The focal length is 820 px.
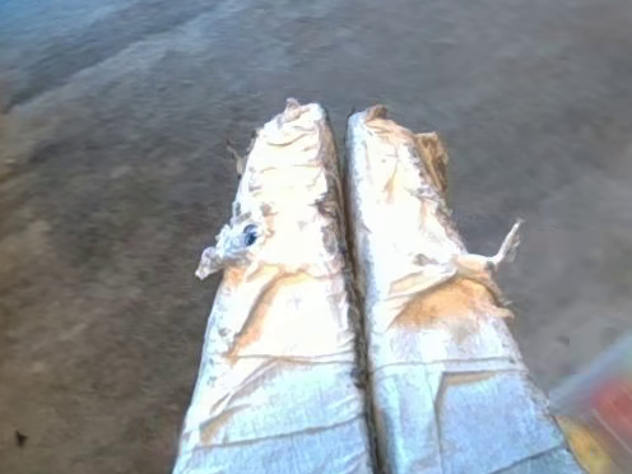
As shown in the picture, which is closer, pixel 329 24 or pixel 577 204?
pixel 577 204

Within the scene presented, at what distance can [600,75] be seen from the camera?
3.051 ft

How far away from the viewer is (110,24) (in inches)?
38.78

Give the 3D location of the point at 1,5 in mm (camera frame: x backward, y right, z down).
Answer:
(-1008, -406, -297)

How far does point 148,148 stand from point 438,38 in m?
0.365

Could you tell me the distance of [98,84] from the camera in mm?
936

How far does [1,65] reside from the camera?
3.128 ft

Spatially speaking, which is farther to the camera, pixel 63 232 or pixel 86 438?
pixel 63 232

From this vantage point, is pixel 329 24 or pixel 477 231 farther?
pixel 329 24

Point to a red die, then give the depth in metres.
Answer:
(627,405), 0.680 metres

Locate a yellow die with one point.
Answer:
[582,450]

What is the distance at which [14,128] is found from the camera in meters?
0.905

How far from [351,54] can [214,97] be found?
0.555 ft

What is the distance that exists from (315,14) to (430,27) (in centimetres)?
14.0

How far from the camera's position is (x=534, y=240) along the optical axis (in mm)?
823

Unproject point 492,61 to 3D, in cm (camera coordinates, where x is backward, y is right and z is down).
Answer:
(-94.4, 20.1, -20.3)

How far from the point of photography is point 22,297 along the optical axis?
79.7cm

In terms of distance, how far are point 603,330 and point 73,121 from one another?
23.52 inches

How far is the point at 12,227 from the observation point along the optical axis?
83.8cm
